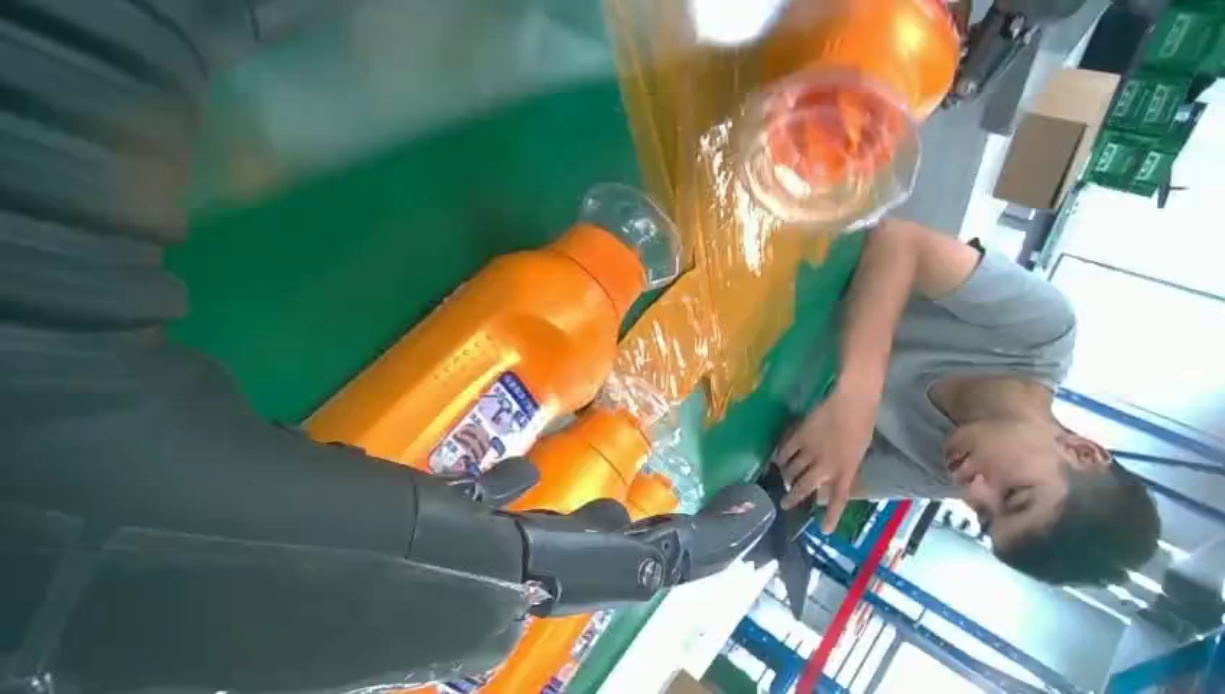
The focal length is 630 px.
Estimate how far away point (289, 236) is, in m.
0.222
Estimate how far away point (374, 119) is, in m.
0.228
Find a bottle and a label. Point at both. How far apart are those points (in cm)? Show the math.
Bottle: pixel (499, 365), depth ≈ 24.2 cm
Label: pixel (496, 433), depth ≈ 24.5 cm
Offset across the image ≈ 2.7 cm
Depth offset = 24.5 - 24.2 = 0.3 cm
Total distance = √(offset across the image² + depth offset²) = √(2.7² + 0.3²) = 2.7 cm
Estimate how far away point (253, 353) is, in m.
0.231
